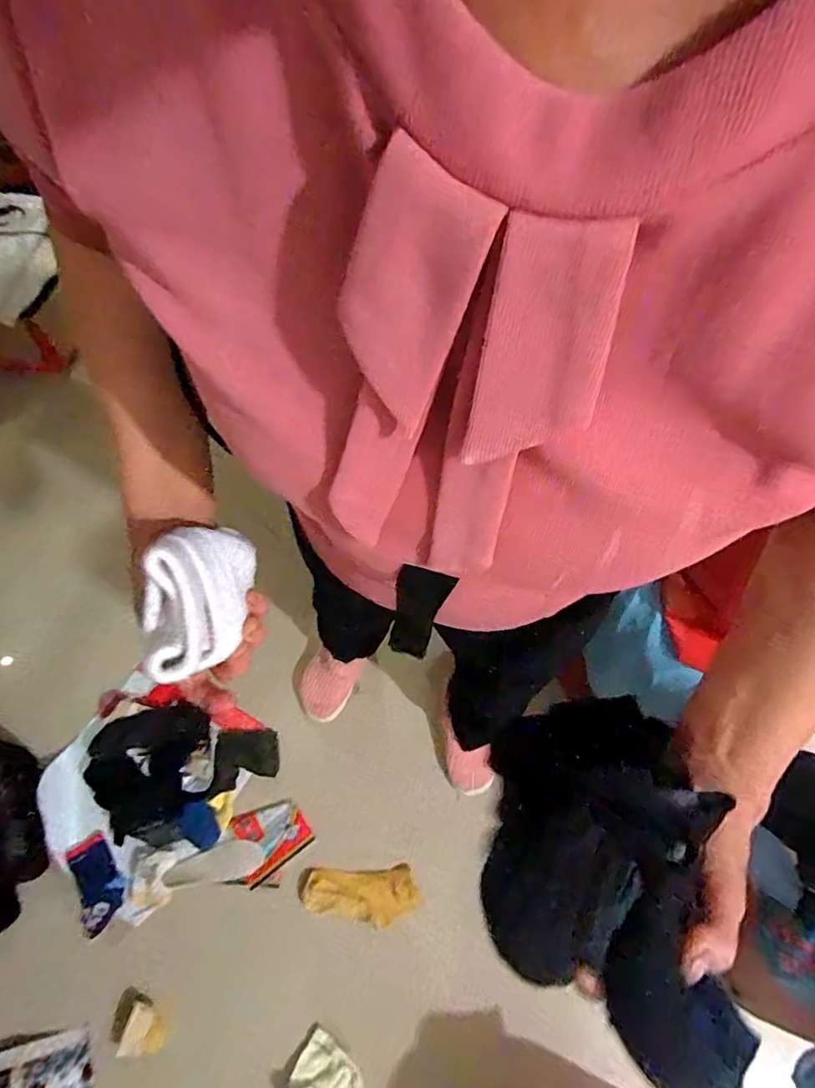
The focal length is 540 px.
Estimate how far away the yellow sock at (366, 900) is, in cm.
99.2
